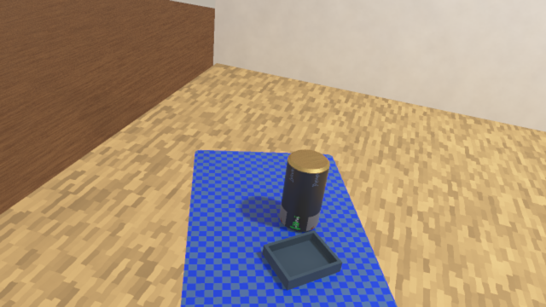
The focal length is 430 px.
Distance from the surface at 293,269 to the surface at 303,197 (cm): 10.8 centimeters
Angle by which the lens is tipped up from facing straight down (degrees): 60°
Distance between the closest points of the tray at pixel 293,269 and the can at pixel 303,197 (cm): 1.5 centimeters
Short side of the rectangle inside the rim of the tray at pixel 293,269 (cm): 6.5 centimeters
